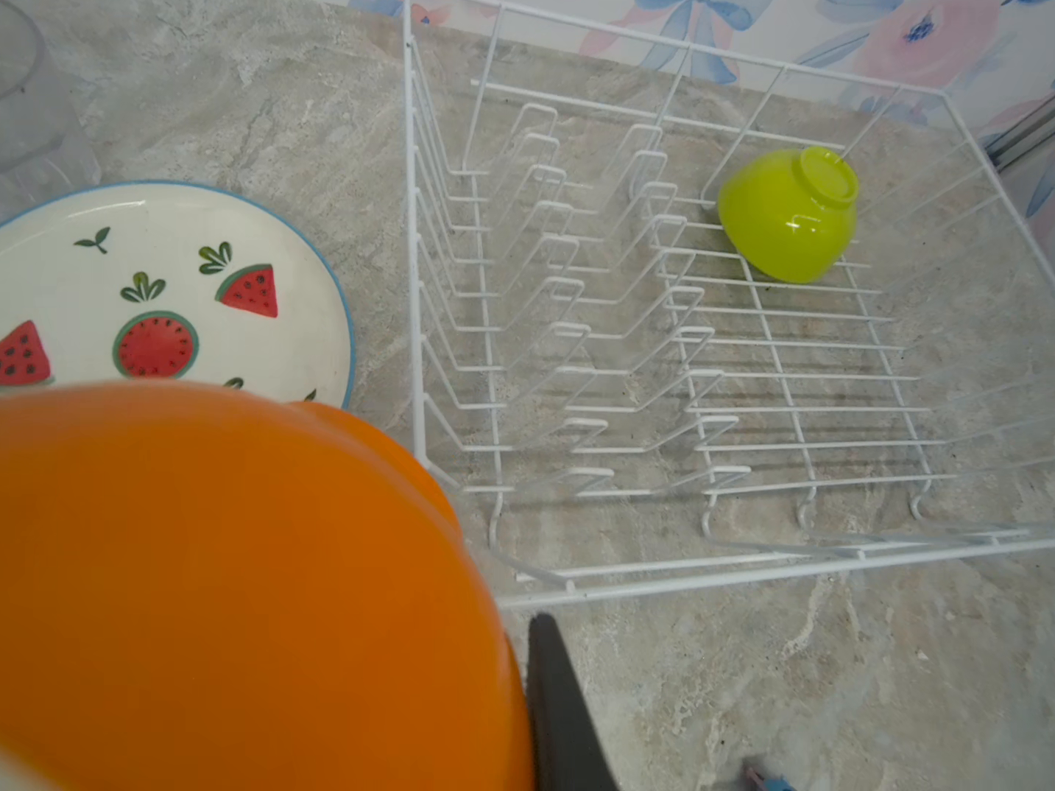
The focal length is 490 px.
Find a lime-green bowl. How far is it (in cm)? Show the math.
Location: (788, 213)
Opposite edges: (751, 162), (839, 256)
Apparent size = √((839 − 751)² + (256 − 162)²) = 129 px
Real size ≈ 9.9 cm
Depth = focal length × real size / apparent size = 490 × 9.9 / 129 = 37.6 cm
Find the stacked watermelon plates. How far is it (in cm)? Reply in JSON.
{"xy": [118, 298], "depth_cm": 27.2}
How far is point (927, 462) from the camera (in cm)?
40.5
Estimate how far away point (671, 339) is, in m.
0.384
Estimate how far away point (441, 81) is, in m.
0.443
